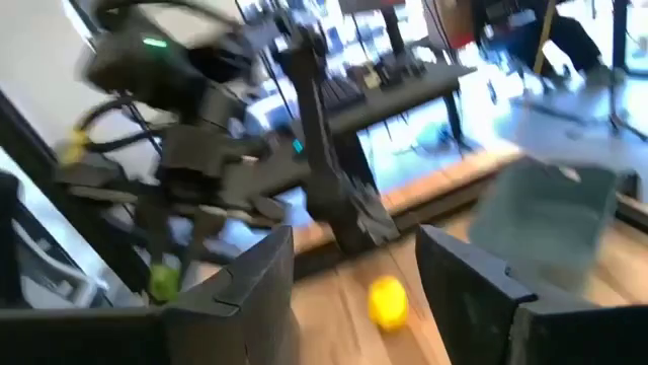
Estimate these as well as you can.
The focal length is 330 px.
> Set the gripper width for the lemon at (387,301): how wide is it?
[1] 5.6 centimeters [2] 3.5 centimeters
[1]
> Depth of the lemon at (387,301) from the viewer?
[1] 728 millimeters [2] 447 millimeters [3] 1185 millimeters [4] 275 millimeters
[2]
